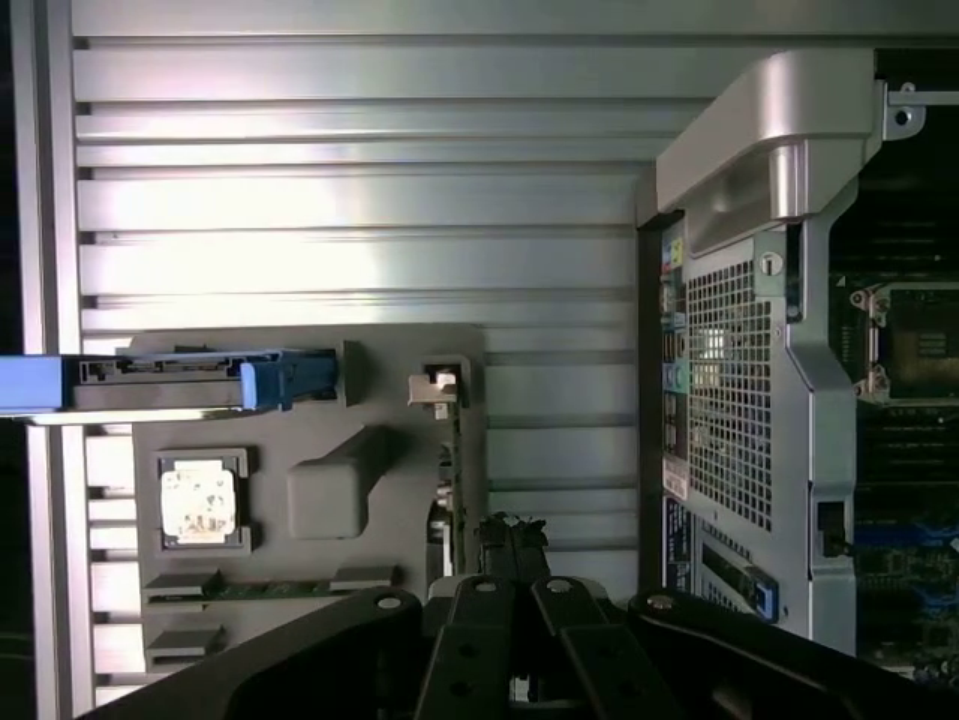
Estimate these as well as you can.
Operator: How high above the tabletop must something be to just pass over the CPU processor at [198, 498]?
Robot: 22 mm.
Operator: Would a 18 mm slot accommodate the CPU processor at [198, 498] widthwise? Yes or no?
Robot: No.
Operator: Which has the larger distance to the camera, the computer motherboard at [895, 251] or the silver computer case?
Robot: The computer motherboard.
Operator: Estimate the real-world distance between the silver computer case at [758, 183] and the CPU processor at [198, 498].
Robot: 337 mm.
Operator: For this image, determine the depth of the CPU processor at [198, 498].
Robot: 350 mm.
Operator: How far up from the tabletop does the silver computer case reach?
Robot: 167 mm.
